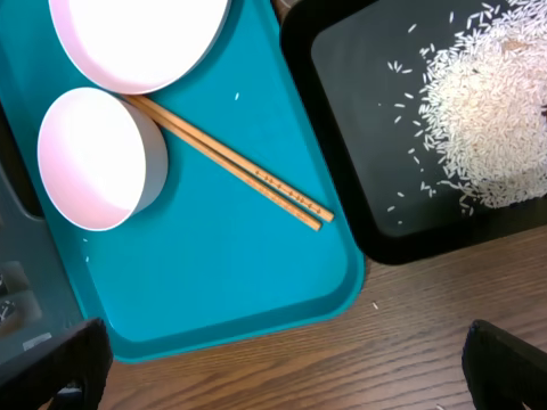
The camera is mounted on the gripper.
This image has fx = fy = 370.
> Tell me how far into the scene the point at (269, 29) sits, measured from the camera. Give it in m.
0.287 m
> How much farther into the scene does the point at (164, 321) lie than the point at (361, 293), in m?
0.079 m
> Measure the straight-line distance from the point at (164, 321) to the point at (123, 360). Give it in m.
0.063 m
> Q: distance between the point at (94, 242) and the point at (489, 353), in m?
0.390 m
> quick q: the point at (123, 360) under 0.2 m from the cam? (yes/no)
no
